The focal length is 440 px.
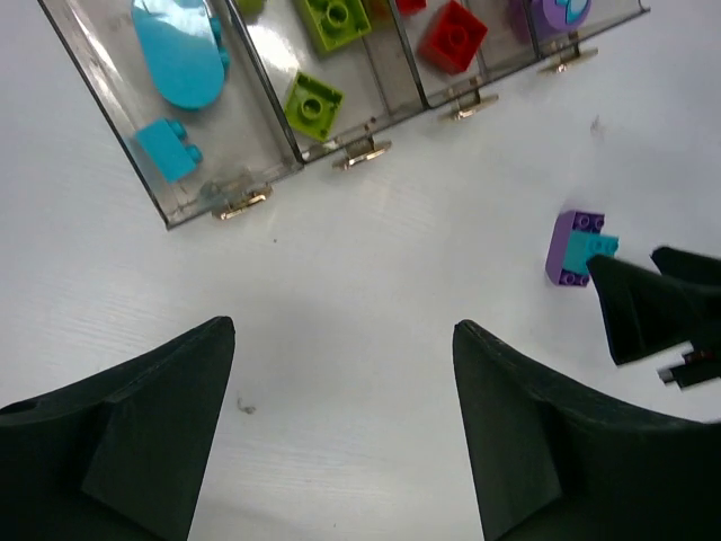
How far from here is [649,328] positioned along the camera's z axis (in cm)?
27.1

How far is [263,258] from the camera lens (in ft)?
1.01

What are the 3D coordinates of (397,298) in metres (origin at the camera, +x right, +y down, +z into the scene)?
(0.032, 0.016, 0.343)

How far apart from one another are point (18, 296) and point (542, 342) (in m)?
0.40

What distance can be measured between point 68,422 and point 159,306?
247mm

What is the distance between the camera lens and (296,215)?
1.003 ft

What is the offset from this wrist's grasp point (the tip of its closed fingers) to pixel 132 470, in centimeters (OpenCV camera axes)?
(-3.7, 2.0, -6.6)

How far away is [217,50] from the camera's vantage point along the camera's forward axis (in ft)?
0.78

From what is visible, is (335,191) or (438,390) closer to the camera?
(335,191)

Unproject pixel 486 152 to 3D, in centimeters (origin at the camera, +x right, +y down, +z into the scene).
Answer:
(9.9, -9.5, 33.3)

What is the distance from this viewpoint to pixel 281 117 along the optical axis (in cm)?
23.2

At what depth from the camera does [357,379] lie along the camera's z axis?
35.2 cm

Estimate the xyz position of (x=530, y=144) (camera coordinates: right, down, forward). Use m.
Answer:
(0.136, -0.103, 0.341)

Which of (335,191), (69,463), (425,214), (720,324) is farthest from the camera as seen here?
(425,214)

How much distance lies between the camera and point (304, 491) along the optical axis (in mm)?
367

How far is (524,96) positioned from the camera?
0.33 metres

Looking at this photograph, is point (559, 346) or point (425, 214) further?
point (559, 346)

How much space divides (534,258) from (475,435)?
0.28 metres

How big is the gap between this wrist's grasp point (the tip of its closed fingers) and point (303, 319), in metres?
0.18

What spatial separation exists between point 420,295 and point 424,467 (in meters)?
0.16

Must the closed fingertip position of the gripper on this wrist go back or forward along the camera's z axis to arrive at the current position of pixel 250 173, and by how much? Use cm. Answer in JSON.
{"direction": "forward", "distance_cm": 13.8}

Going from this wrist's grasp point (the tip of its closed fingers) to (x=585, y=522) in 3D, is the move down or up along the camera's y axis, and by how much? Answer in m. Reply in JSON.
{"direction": "down", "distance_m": 0.020}

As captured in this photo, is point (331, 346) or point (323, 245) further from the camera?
point (331, 346)

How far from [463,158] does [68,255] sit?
0.28 meters

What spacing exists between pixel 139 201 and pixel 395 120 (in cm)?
17.1

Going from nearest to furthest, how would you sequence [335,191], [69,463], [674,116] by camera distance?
[69,463]
[335,191]
[674,116]

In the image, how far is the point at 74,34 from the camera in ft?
0.80
